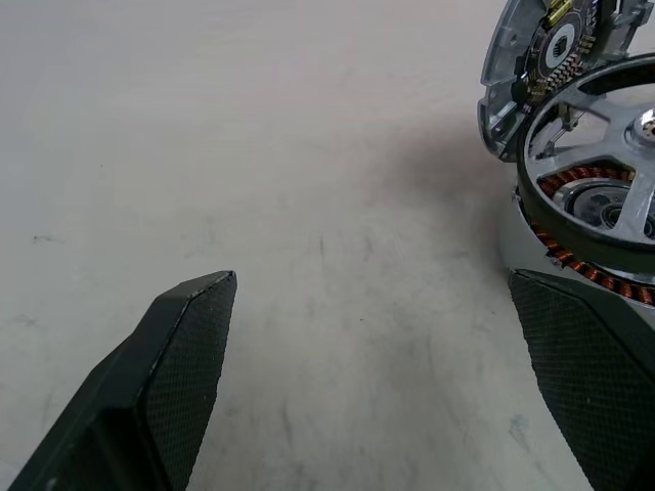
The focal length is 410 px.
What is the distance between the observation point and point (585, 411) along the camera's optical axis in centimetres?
7.3

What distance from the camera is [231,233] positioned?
179 mm

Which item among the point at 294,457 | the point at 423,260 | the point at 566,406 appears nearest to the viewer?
the point at 566,406

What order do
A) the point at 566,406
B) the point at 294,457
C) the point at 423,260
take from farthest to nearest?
the point at 423,260 > the point at 294,457 > the point at 566,406

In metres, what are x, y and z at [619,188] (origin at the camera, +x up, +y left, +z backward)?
(0.022, -0.109, -0.150)

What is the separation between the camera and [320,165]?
0.208 metres

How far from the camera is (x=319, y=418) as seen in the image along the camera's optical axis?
12.8cm

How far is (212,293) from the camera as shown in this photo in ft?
0.281

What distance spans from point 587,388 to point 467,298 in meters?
0.083

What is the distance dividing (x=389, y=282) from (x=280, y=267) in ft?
0.146

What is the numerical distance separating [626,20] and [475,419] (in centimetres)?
16.1

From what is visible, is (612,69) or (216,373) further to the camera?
(612,69)

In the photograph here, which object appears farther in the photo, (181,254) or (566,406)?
(181,254)

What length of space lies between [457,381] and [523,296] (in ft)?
0.160

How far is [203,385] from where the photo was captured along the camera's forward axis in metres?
0.079

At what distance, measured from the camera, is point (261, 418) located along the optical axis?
12.8 cm

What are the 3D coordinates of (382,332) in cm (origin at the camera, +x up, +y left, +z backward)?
(-3.1, -1.9, -14.6)

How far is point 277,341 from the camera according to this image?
0.145 metres

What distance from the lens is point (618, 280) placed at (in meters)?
0.127

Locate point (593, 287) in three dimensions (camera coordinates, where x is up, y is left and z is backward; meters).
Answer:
(-0.008, -0.052, -0.078)

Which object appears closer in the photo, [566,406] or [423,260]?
[566,406]

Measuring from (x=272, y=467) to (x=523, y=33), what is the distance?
156 millimetres
